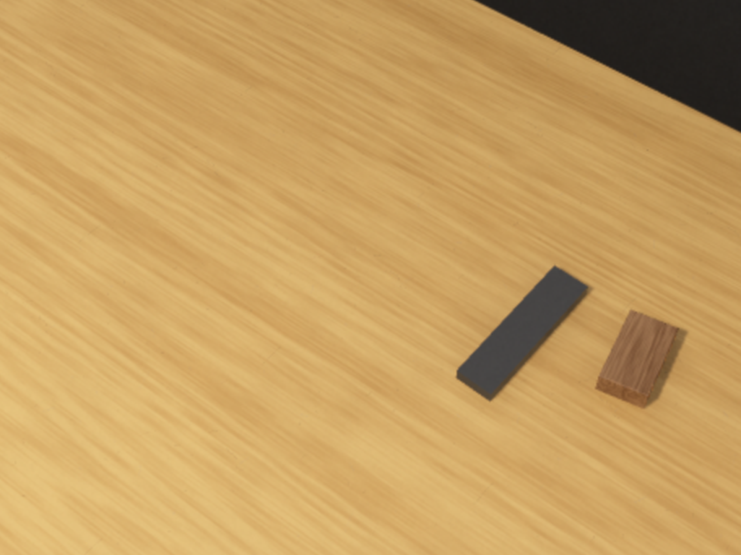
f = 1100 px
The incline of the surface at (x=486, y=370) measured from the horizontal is 0°.
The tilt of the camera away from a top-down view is 35°.
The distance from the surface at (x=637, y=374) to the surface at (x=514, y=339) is 9.3 cm.
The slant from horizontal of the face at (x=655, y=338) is 0°.
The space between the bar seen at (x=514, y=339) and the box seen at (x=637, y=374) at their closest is 3.8 cm.
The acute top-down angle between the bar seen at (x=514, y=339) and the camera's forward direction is 45°.
